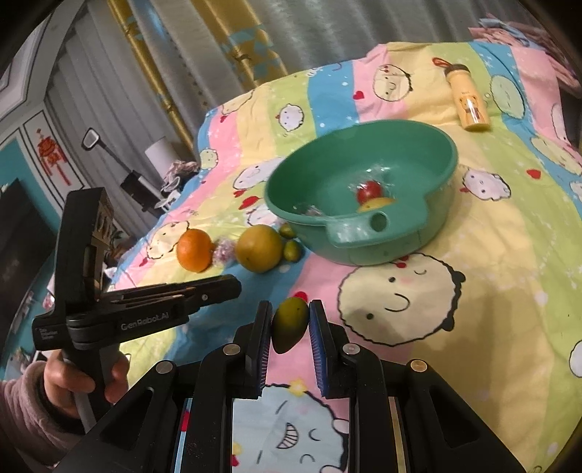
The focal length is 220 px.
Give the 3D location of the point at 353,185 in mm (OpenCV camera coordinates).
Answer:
(87, -86, 288)

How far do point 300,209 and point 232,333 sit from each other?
0.16m

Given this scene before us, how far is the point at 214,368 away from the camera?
2.61 inches

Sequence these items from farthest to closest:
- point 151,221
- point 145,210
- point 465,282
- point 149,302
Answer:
point 151,221 > point 145,210 > point 465,282 > point 149,302

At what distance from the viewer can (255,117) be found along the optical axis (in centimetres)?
55.8

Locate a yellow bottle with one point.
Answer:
(469, 98)

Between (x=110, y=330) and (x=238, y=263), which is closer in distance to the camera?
(x=110, y=330)

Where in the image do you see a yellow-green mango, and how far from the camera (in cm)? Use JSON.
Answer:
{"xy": [289, 324], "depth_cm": 10.7}

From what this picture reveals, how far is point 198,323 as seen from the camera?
0.23m

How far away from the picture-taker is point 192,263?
0.976 feet

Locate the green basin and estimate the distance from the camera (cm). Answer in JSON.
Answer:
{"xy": [346, 233], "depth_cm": 14.0}

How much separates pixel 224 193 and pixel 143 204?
110.7 cm

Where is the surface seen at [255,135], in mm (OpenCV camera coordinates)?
(-98, -327, 588)

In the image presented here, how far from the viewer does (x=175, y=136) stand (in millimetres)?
1145

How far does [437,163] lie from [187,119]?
1.18 m

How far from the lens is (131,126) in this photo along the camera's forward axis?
3.587 ft

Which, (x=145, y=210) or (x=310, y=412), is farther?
(x=145, y=210)

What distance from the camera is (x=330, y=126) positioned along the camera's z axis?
0.49m

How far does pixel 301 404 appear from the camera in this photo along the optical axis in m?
0.13

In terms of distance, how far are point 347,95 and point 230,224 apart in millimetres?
393
